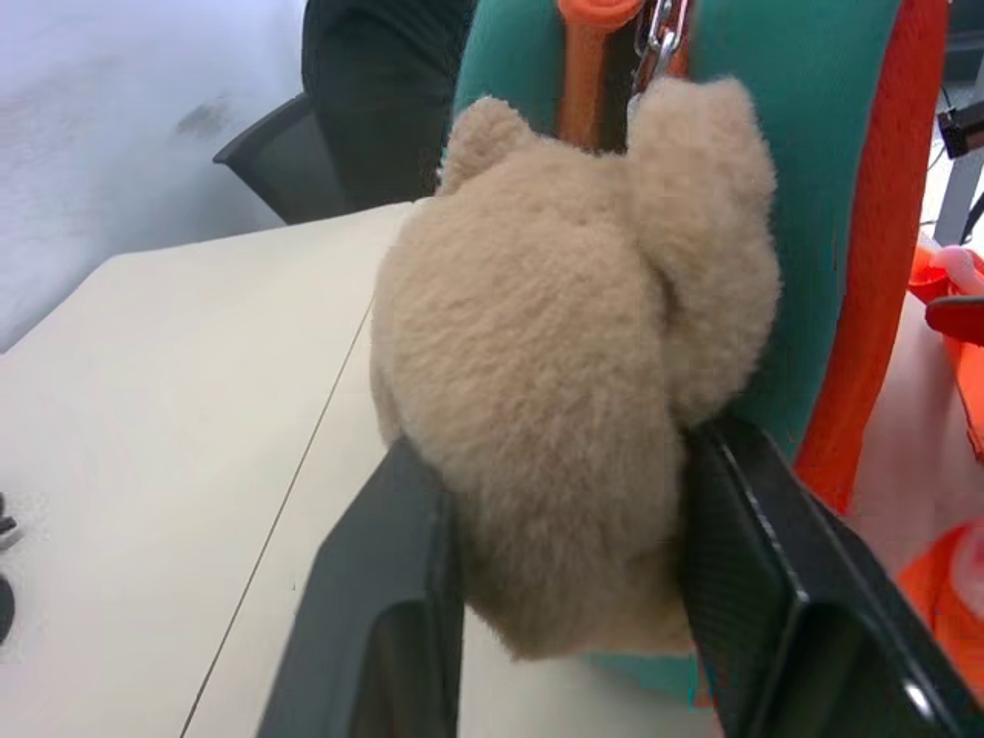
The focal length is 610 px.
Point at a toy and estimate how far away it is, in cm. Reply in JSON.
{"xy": [569, 460], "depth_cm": 6.9}
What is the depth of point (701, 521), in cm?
7.2
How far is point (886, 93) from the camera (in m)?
0.084
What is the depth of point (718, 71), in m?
0.085
